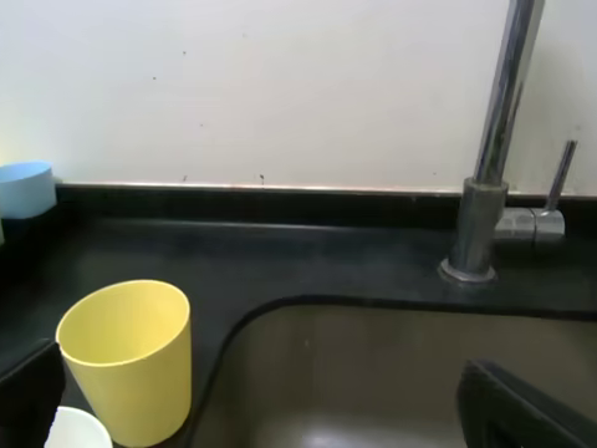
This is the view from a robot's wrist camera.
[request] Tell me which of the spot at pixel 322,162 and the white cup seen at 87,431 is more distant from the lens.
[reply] spot at pixel 322,162
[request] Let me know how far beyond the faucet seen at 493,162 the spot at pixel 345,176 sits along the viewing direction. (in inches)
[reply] 5
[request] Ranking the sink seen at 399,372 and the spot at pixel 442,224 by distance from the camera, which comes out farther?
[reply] spot at pixel 442,224
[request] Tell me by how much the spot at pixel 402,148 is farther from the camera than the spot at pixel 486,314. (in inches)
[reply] 5
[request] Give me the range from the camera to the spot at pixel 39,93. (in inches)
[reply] 19
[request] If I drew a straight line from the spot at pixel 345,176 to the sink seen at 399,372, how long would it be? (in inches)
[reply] 10
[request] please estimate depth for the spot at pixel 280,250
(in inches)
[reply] 18
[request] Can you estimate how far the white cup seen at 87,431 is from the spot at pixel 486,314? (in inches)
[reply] 13
